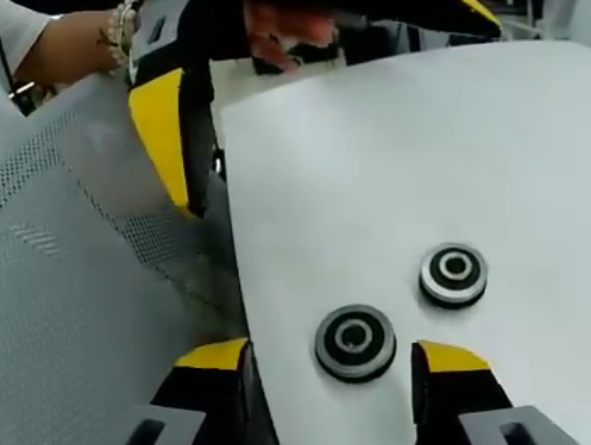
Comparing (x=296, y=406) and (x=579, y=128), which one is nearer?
(x=296, y=406)

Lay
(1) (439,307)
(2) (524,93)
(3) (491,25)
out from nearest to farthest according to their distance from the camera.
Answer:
1. (3) (491,25)
2. (1) (439,307)
3. (2) (524,93)

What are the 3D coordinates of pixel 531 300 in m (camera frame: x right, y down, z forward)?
(0.143, 0.052, 0.136)

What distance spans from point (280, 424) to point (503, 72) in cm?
59.5

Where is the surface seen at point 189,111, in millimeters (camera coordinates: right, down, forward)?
(-37, -37, 92)

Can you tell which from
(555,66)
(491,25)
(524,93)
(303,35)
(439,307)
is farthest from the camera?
(555,66)

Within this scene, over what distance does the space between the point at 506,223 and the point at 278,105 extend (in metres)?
0.384

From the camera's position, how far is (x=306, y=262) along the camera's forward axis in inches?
8.38

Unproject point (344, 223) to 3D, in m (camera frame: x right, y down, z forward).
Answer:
(0.038, 0.001, 0.230)

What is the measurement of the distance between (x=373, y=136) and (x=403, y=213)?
0.129 m

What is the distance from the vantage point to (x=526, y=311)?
0.436 feet

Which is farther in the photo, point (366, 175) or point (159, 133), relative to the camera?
point (366, 175)

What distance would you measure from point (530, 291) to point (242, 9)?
0.245 m

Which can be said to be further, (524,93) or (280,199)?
(524,93)

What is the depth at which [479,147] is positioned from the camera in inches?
9.89

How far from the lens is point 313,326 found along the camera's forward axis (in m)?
0.175

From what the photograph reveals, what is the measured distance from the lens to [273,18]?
138 mm

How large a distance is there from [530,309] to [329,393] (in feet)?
0.423

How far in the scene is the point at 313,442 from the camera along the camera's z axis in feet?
0.405

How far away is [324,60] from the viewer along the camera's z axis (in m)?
2.779

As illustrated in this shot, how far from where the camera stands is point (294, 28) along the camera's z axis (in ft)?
0.448

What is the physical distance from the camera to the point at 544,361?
0.107 meters

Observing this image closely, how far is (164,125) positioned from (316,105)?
0.370 m
